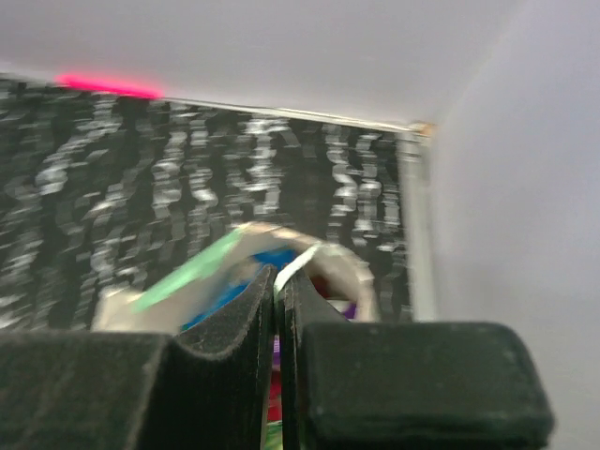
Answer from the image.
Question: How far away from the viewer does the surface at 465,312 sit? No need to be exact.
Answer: Approximately 47 cm

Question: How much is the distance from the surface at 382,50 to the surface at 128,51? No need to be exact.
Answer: Approximately 39 cm

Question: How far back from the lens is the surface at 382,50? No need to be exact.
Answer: Approximately 55 cm

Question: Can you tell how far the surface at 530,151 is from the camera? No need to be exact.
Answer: Approximately 40 cm

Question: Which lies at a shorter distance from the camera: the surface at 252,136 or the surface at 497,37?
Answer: The surface at 497,37

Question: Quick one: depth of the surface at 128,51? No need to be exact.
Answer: Approximately 57 cm

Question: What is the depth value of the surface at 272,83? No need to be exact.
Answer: Approximately 62 cm

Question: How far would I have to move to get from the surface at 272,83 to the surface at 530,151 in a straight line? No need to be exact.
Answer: Approximately 40 cm

